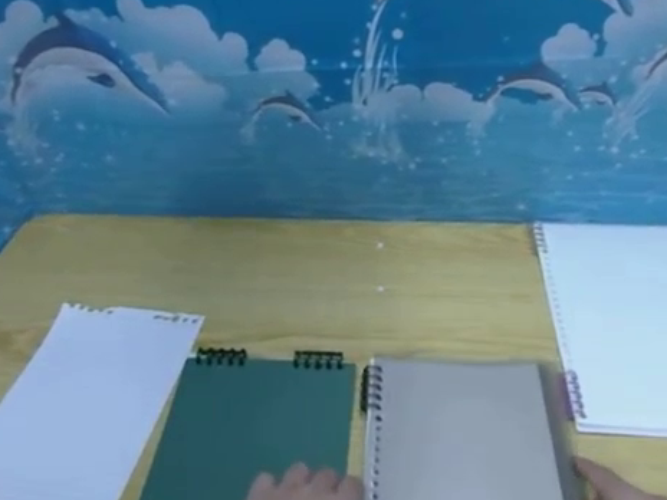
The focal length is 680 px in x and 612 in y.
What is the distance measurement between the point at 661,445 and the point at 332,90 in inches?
16.14

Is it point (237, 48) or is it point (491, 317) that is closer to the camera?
point (237, 48)

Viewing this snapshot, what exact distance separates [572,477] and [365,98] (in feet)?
1.217

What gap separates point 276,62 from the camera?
1.907ft

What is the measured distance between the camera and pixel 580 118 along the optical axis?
0.606 m

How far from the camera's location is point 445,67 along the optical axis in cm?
57.2

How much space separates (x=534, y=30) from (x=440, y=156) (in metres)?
0.174

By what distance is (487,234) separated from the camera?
2.393 feet

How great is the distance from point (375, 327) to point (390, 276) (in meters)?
0.076

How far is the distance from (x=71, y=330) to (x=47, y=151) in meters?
0.216

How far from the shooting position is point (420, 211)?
0.755 m

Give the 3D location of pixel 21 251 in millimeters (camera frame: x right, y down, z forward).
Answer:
(-338, 0, 758)

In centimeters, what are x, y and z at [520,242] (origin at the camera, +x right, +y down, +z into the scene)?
(19.5, -0.9, 71.3)

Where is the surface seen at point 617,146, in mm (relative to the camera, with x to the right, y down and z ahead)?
(270, -108, 631)

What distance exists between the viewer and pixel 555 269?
67.8 cm

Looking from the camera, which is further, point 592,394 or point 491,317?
point 491,317

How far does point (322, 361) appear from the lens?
2.012 ft

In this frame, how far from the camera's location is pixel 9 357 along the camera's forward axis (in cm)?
65.6

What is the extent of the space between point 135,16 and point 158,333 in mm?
318

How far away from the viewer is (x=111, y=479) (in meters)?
0.553
